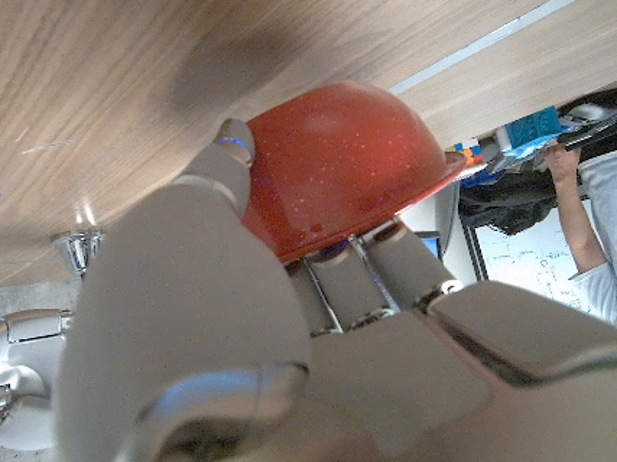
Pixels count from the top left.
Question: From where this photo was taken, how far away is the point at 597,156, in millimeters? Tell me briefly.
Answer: From the viewpoint of this photo, the point at 597,156 is 1208 mm away.

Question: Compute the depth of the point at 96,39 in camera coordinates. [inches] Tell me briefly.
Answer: The distance between the lens and the point at 96,39 is 5.7 in.

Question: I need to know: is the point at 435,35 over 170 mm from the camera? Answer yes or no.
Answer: yes

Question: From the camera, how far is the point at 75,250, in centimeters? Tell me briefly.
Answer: Looking through the camera, the point at 75,250 is about 39.2 cm away.

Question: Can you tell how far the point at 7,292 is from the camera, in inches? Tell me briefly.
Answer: The z-distance from the camera to the point at 7,292 is 23.2 in.

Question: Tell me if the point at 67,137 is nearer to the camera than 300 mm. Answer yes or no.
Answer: yes

